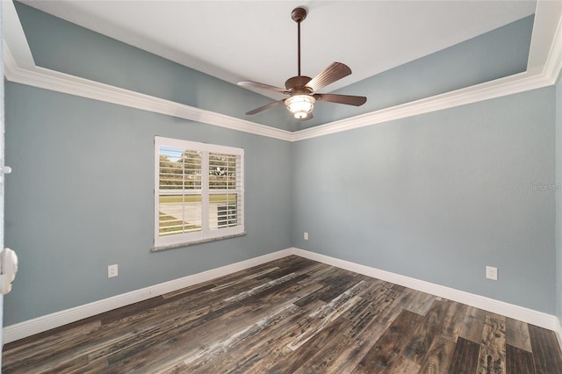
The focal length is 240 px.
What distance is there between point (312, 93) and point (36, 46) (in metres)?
2.64

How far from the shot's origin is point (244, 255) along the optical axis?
3867 millimetres

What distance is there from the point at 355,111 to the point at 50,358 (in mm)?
4369

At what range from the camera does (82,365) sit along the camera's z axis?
6.12ft

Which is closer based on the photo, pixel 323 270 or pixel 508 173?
pixel 508 173

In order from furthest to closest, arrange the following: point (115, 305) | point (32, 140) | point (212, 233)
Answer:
1. point (212, 233)
2. point (115, 305)
3. point (32, 140)

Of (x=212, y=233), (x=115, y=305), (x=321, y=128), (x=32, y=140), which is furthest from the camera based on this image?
(x=321, y=128)

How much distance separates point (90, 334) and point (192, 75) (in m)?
3.15

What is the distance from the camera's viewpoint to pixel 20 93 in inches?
86.0

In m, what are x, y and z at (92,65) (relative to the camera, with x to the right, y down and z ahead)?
(-2.00, -1.29, 2.57)

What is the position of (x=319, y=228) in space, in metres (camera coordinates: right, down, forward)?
(0.67, 0.73, 4.23)

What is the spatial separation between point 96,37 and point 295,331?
12.0 feet

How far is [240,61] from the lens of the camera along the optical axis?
3.22 metres

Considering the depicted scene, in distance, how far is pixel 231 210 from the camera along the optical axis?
376 cm

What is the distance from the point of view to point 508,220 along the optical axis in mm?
2518

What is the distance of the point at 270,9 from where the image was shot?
2.34m

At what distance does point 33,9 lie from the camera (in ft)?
7.48

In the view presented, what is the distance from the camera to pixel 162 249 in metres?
2.99

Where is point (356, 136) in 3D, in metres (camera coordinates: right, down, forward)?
(1.15, -0.78, 3.73)

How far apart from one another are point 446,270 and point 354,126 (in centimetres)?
226

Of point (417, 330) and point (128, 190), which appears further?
point (128, 190)

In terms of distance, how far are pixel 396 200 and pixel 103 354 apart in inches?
139
